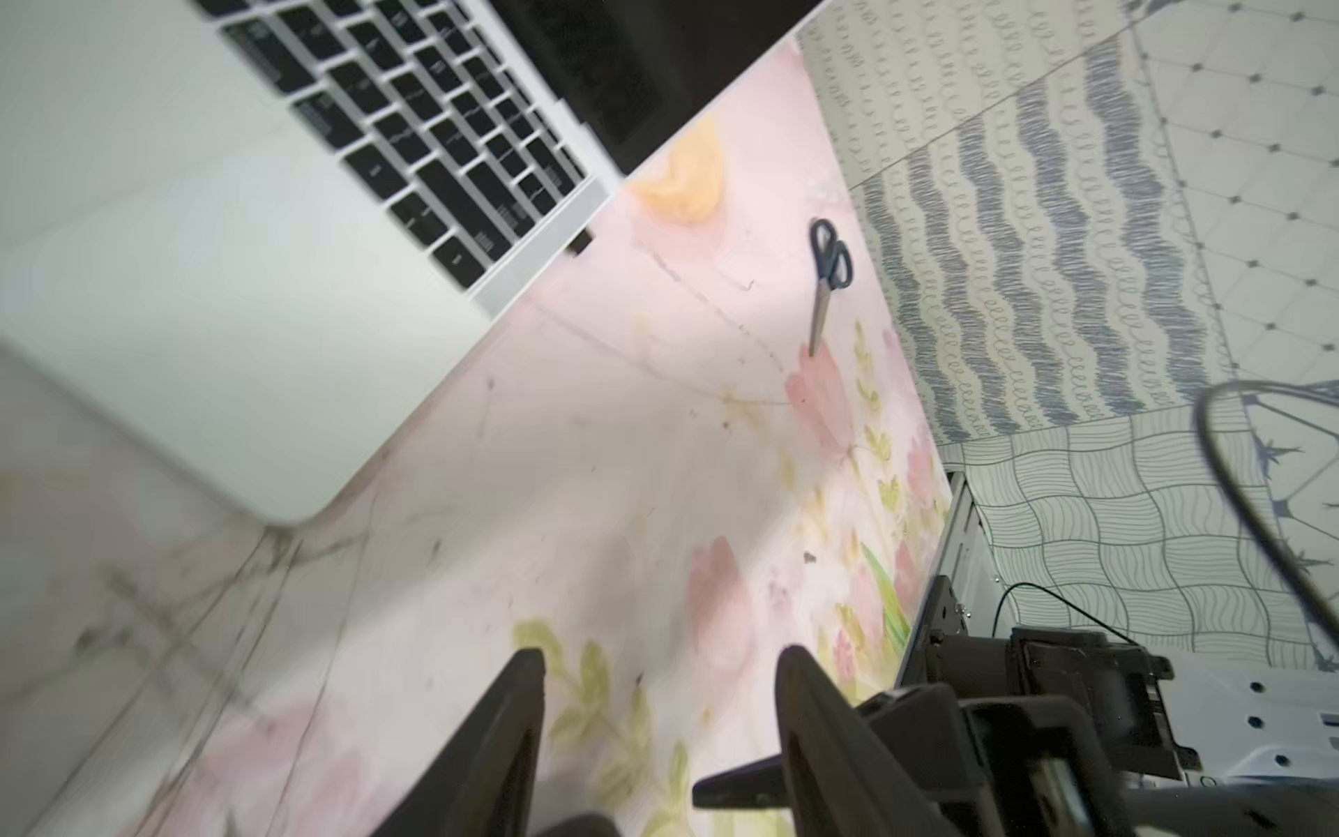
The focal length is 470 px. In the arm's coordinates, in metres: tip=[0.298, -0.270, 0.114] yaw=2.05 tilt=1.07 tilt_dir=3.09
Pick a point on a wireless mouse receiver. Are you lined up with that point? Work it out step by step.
Wireless mouse receiver: at (572, 237)
Going straight down, the gripper lands at: (466, 649)
Gap right in the image ≈ 0.019 m
Gap up in the image ≈ 0.169 m
Image right, in the arm's axes = (cos(yaw), sin(yaw)) = (cos(2.05), sin(2.05)) = (-0.461, 0.887)
Image up, in the arm's axes = (-sin(yaw), cos(yaw)) = (-0.887, -0.461)
Move = gap right * image right + gap up * image up = 0.019 * (-0.461, 0.887) + 0.169 * (-0.887, -0.461) = (-0.159, -0.061) m
Goal = tip + move = (0.298, -0.270) + (-0.159, -0.061) = (0.139, -0.331) m
Distance to move = sqrt((-0.159)^2 + (-0.061)^2) = 0.170 m
Lined up (within 0.02 m)? 0.170 >= 0.02, so no
